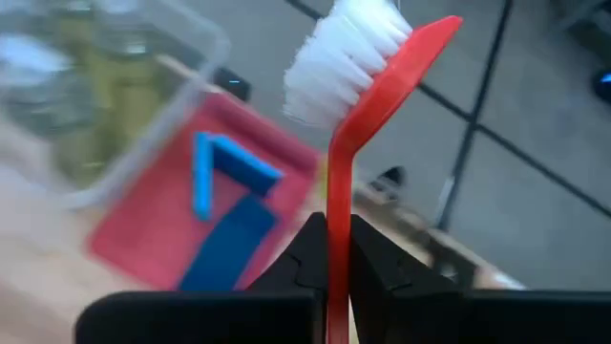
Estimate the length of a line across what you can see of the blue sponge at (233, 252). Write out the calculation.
Real span ≈ 6.3 cm
Edge pixels: (208, 236), (248, 262)
Span in the image = √((248 - 208)² + (262 - 236)²) = 48 px
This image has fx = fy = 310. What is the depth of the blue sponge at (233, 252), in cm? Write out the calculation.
Depth = focal length · real span / span in the image = 310 · 6.3 / 48 = 40.7 cm
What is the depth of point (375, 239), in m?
0.083
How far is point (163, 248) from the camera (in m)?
0.402
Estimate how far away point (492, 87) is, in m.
1.882
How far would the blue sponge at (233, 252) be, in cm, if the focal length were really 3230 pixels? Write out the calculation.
Depth = focal length · real span / span in the image = 3230 · 6.3 / 48 = 423.9 cm
